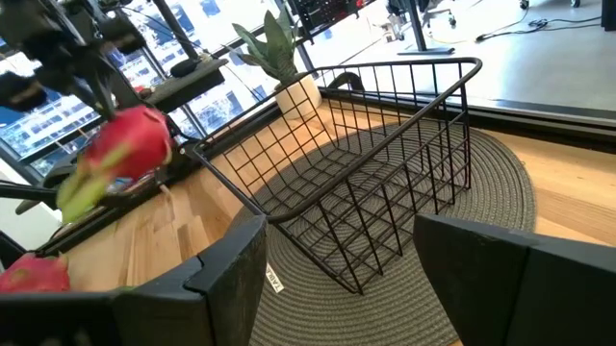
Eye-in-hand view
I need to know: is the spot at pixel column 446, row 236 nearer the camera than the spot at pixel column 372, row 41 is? Yes
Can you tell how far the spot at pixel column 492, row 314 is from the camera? About 6.8 centimetres
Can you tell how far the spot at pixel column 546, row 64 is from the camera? About 223.7 centimetres
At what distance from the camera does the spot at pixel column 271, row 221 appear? About 20.2 centimetres
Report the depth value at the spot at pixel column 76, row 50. About 39.0 centimetres
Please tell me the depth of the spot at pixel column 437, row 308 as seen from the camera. About 23.8 centimetres
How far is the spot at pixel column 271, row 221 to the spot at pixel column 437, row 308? About 14.8 centimetres
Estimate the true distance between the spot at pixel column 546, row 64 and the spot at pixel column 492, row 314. About 285.0 centimetres
